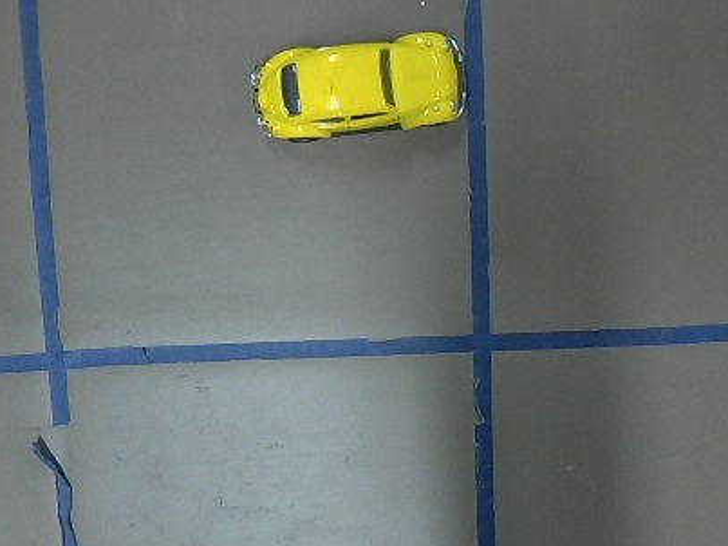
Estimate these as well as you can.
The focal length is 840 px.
(1) Tell me the actual length of the car.
Solution: The overall length of the car works out to 4.4 inches.
(2) The car: how wide?
Solution: The physical width of the car comes out to 1.7 inches.
